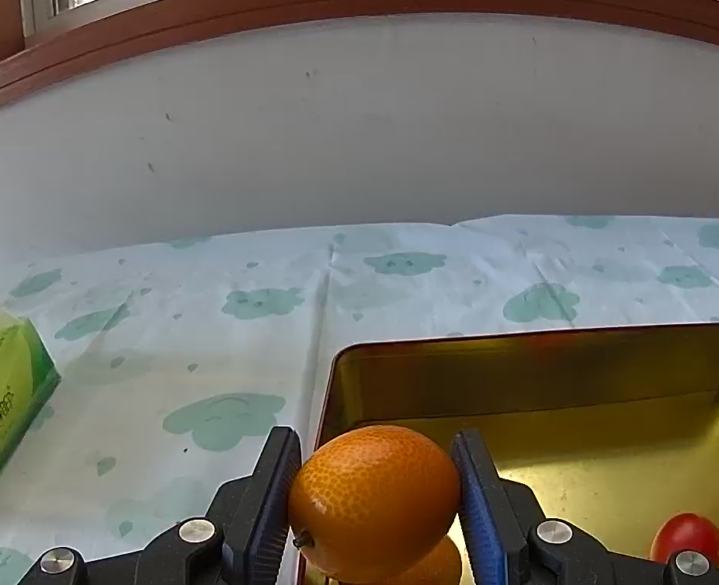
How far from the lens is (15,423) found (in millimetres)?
226

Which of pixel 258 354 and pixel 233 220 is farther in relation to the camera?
pixel 233 220

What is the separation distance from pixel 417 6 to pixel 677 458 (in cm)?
50.8

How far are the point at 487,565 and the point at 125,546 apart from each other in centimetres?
17.3

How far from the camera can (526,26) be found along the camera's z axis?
0.479m

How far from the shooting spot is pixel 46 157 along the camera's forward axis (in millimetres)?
584

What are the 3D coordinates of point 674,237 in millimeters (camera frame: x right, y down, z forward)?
(322, -61, 412)

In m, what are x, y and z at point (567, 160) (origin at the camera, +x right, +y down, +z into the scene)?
(0.261, -0.170, 0.548)

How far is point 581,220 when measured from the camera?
0.453 meters

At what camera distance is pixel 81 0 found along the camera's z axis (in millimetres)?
658

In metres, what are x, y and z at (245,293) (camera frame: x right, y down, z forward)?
(-0.090, 0.000, 0.373)

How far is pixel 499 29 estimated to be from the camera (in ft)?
1.589

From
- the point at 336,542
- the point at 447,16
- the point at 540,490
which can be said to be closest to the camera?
the point at 336,542

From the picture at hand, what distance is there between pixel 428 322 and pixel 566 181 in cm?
36.6

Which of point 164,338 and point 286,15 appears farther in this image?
point 286,15

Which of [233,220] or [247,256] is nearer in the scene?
[247,256]

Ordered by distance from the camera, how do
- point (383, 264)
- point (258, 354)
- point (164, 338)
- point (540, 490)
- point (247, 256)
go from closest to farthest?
point (540, 490)
point (258, 354)
point (164, 338)
point (383, 264)
point (247, 256)

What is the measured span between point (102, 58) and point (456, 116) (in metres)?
0.466

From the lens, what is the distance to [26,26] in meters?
0.564

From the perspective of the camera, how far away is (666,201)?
55.6 cm

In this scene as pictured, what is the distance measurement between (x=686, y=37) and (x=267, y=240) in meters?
0.589

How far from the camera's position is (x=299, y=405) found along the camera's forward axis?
0.253 m

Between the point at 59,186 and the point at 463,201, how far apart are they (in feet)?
1.917
